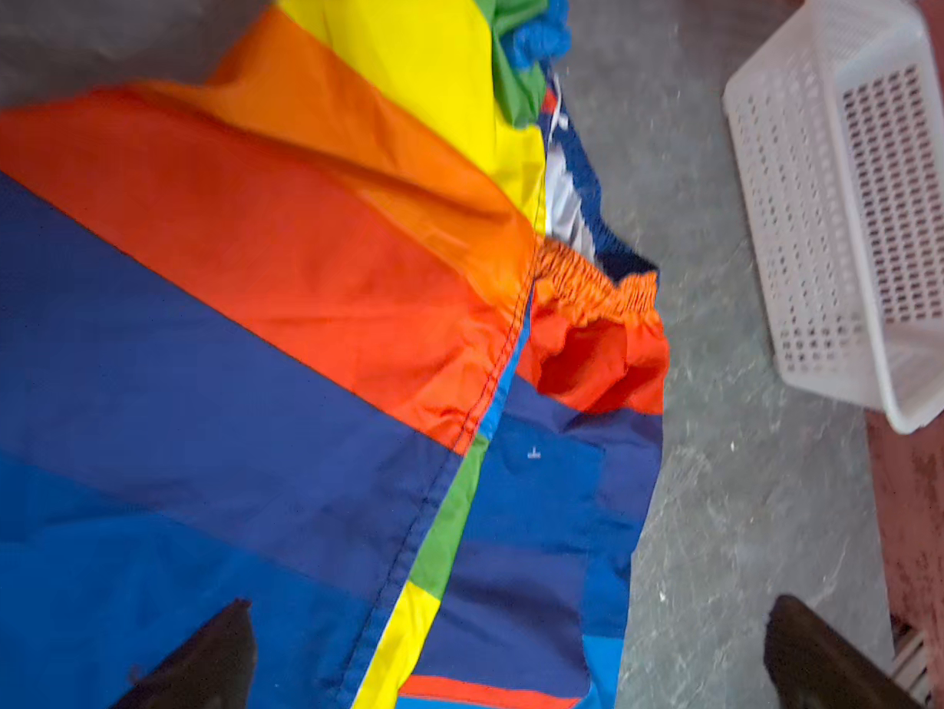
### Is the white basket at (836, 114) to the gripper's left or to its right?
Easy: right.

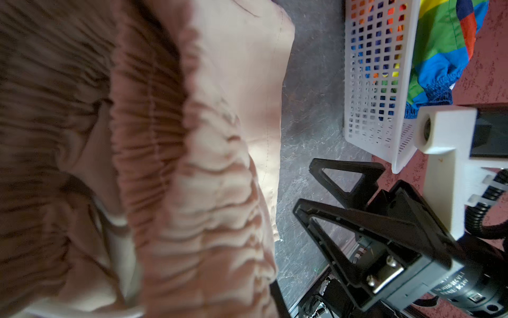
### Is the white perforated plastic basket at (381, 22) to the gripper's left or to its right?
Easy: right.

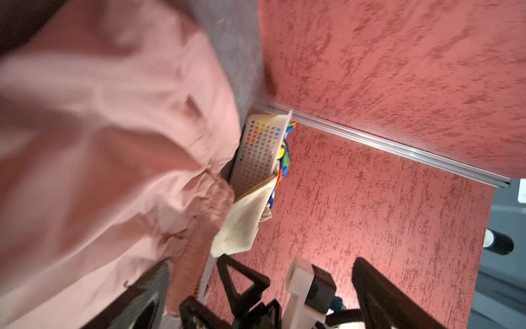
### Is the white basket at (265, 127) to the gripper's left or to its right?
Easy: right.

